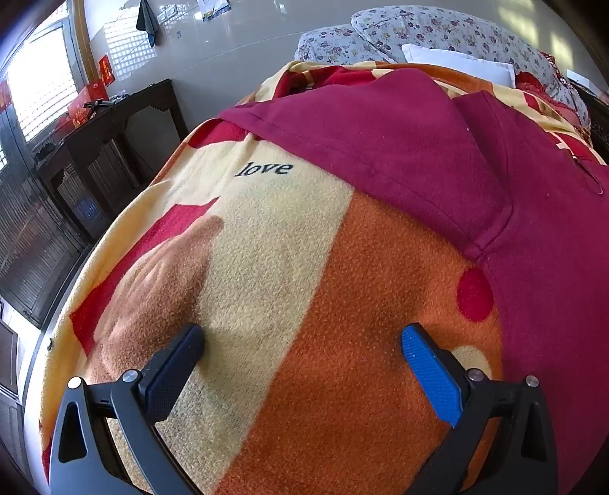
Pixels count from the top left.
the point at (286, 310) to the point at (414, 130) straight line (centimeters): 14.0
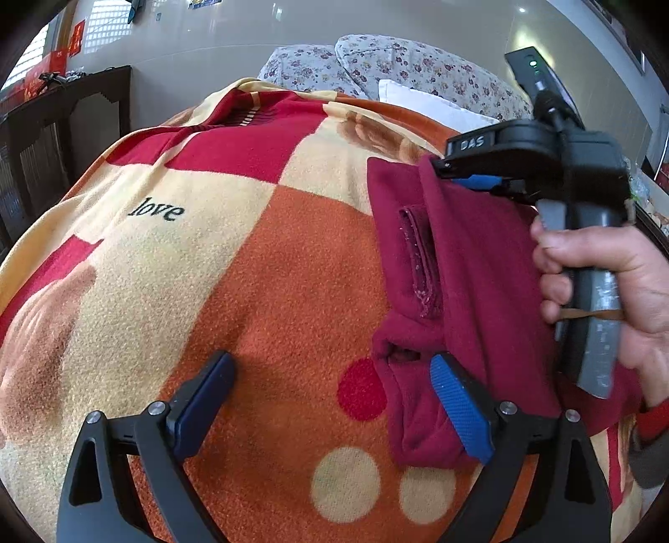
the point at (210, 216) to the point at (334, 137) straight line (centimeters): 15.7
